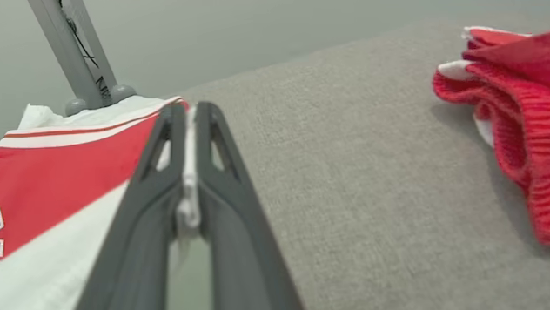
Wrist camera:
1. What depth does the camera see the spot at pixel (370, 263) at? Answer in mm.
Close to 200 millimetres.
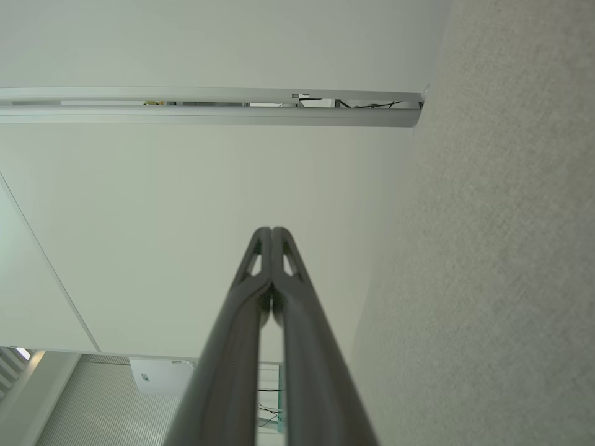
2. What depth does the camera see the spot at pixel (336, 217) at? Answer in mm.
Close to 790 millimetres.
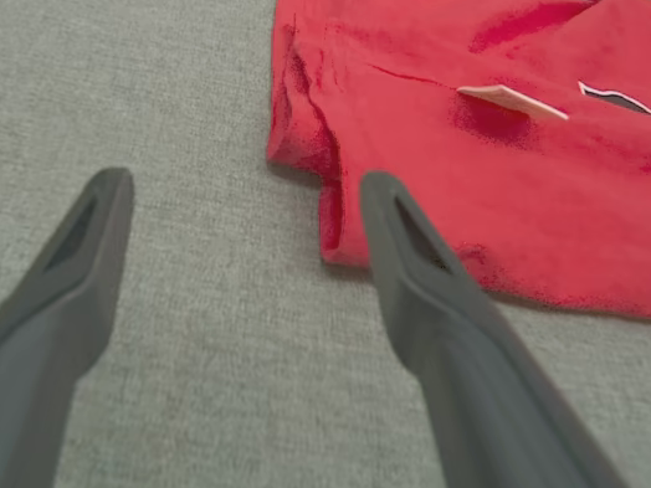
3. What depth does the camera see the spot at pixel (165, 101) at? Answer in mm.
Close to 187 millimetres.
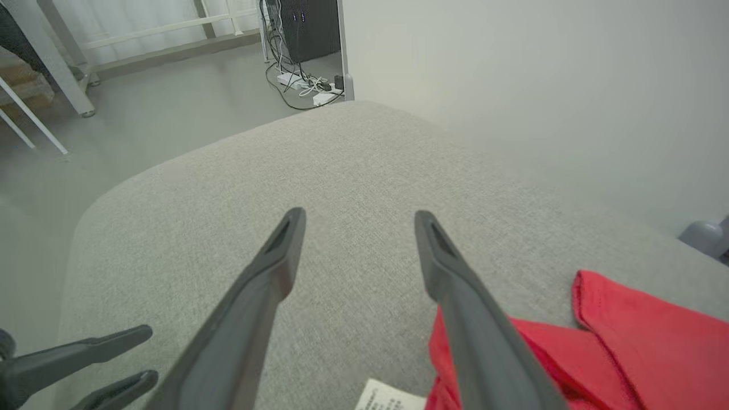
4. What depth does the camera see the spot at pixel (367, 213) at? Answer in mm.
Close to 271 millimetres.
